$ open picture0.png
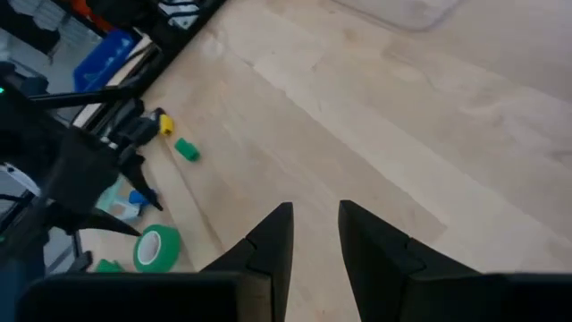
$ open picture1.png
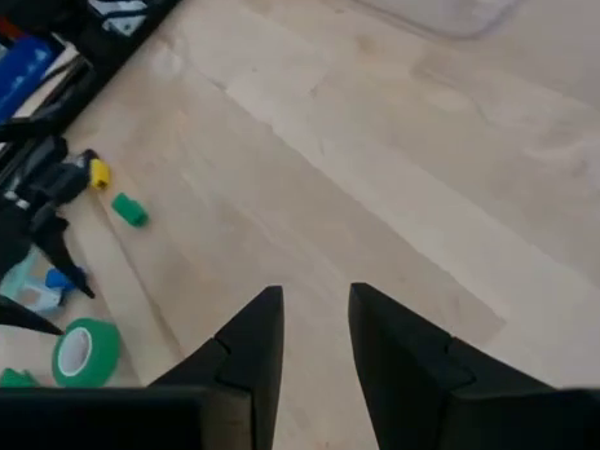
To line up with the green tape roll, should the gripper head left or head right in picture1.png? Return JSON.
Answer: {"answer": "left"}
